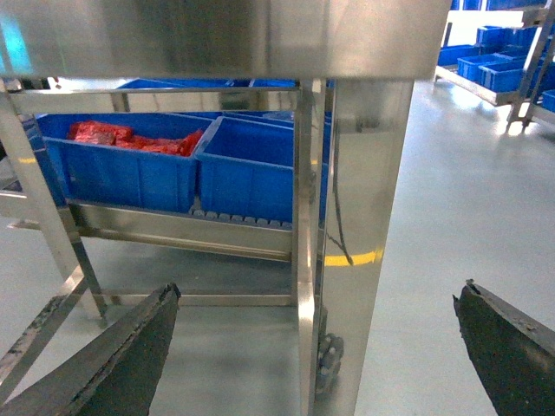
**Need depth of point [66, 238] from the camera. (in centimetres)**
About 81.3cm.

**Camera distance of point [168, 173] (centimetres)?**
About 89.9cm.

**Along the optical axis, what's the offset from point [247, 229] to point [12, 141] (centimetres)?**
About -23.8cm.

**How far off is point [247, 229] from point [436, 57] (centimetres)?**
About 80.4cm.

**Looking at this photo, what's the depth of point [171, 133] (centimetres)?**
About 116.9cm.

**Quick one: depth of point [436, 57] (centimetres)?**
About 14.5cm.

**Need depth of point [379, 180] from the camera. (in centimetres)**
About 18.6cm.

